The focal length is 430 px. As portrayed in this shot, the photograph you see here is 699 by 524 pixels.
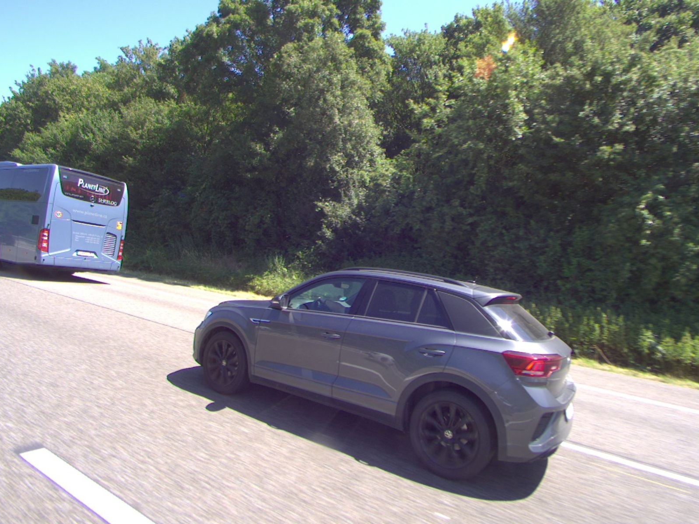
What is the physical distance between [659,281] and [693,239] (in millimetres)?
1425

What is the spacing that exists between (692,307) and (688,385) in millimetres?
4003

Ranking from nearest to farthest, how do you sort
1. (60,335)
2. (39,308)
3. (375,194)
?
(60,335) < (39,308) < (375,194)

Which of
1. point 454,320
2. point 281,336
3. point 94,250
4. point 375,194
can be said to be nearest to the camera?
point 454,320

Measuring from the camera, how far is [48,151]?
33.5 m

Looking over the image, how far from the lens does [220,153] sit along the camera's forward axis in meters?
22.4

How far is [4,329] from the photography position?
636cm

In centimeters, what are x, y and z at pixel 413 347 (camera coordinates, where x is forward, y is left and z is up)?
(353, -53, -68)

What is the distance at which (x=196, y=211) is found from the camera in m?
24.9

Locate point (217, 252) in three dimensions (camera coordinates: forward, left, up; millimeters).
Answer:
(24221, 7362, 528)

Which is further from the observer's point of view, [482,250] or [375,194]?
[375,194]

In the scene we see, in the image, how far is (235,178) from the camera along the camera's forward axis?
24.4m

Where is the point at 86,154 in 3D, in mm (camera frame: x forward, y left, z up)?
(33231, 19870, 7805)

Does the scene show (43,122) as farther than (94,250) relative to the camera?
Yes

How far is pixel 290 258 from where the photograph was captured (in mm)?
21457

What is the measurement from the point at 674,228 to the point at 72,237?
694 inches

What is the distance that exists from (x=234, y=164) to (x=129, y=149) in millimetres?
8735

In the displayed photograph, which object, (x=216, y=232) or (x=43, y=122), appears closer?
(x=216, y=232)

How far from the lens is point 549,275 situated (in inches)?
585

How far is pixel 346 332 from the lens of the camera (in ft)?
12.9

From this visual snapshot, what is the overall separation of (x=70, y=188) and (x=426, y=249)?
1248 cm

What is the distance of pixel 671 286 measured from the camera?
488 inches

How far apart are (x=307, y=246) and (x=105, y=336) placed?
51.3 feet
